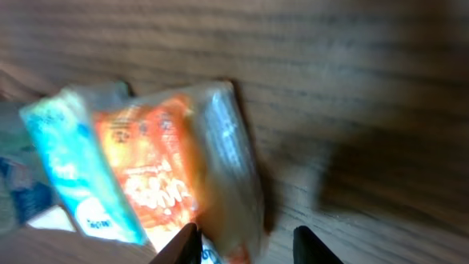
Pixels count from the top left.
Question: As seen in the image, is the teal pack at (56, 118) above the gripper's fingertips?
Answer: yes

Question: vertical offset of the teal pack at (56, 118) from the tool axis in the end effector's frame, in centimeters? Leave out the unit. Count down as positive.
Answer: -3.6

